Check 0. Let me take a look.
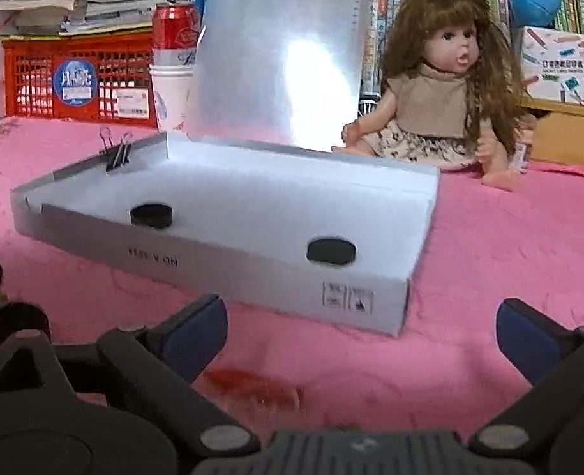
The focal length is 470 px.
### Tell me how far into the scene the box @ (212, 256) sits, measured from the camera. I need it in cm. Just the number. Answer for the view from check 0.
26.8

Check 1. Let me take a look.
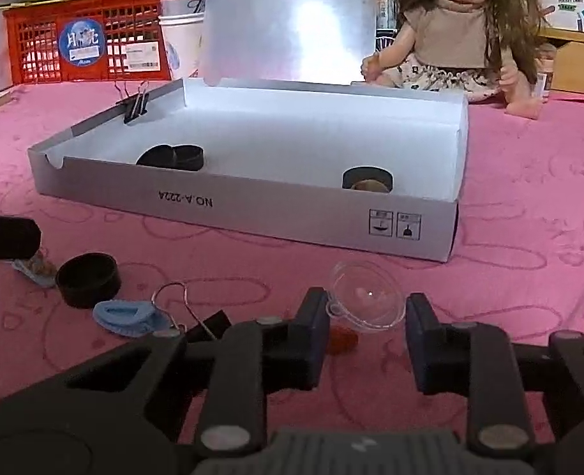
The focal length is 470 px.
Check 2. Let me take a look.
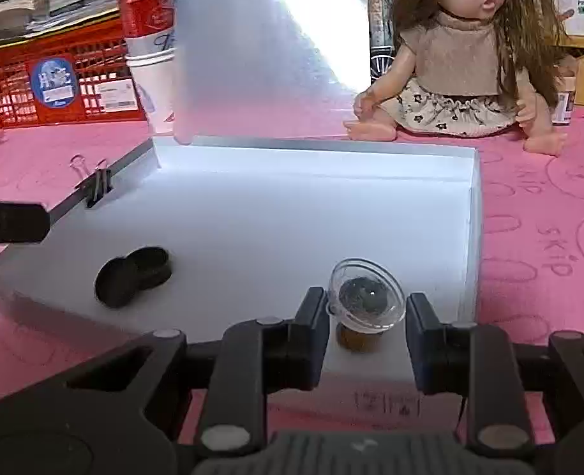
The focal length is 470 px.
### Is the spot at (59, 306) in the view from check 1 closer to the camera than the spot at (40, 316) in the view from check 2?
yes

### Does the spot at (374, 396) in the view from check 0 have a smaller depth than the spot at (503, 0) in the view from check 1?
yes

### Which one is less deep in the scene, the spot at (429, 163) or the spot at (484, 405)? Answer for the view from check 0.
spot at (484, 405)

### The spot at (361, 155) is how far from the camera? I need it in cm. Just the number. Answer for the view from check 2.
37.5

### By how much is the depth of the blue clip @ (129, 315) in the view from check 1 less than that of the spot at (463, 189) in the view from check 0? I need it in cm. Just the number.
28.0

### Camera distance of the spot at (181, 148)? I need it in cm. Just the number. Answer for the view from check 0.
51.4

